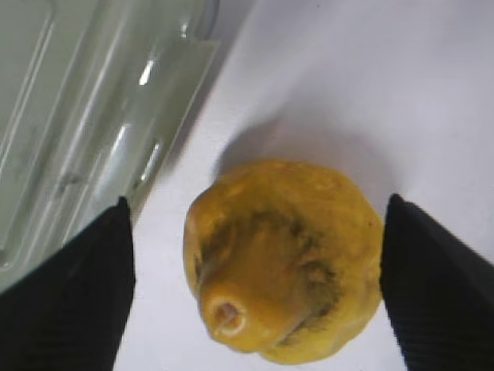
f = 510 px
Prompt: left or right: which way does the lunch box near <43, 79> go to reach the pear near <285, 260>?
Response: Right.

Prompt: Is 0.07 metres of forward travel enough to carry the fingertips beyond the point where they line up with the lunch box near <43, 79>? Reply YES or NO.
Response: NO.

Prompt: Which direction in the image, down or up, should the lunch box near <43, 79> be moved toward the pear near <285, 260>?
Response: Down.

